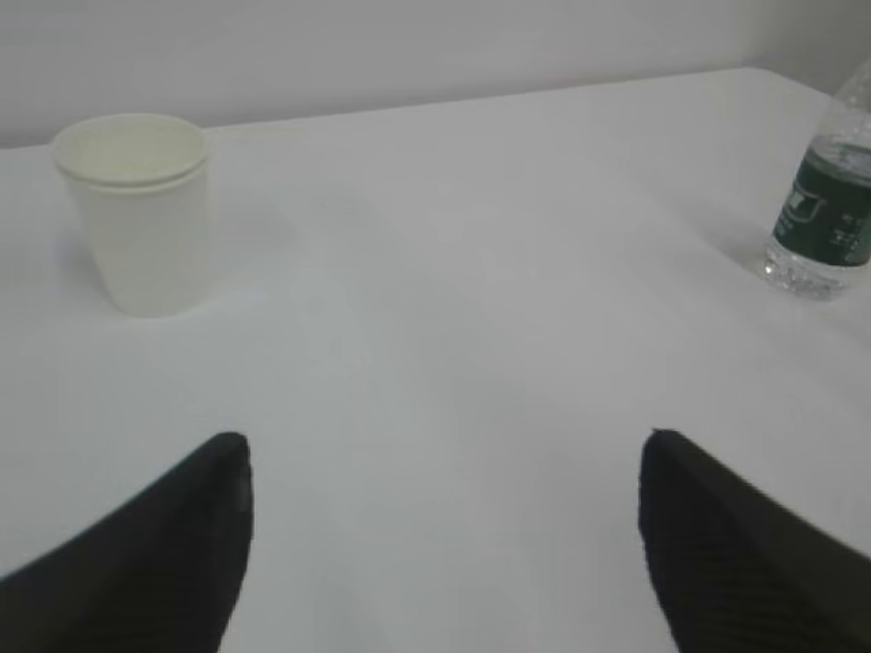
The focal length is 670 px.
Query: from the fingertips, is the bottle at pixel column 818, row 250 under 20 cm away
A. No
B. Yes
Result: A. No
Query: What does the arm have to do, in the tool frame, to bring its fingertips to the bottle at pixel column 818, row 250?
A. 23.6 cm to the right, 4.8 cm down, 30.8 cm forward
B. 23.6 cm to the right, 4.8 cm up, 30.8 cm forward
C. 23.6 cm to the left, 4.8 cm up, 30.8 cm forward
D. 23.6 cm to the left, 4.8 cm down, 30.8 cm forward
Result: A. 23.6 cm to the right, 4.8 cm down, 30.8 cm forward
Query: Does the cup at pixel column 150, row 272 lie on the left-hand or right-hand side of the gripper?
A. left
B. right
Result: A. left
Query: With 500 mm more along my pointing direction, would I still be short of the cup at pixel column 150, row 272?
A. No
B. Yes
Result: A. No
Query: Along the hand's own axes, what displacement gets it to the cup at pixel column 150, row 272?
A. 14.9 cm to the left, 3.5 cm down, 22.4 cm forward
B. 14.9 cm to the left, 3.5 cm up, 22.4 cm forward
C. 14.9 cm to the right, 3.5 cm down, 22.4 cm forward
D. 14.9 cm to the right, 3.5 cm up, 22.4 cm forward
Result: A. 14.9 cm to the left, 3.5 cm down, 22.4 cm forward
